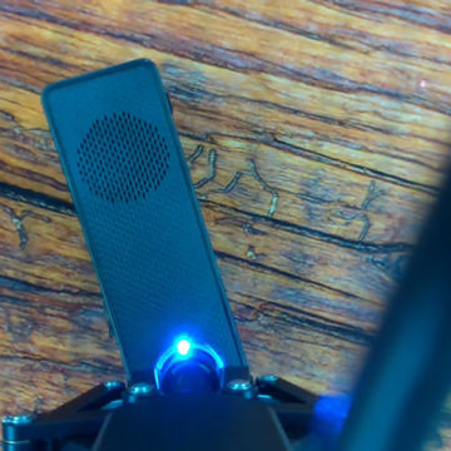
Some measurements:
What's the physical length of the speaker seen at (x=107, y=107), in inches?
5.3 in.
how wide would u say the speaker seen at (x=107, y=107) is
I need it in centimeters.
5.6 cm.
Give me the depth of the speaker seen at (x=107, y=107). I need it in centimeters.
26.6 cm.
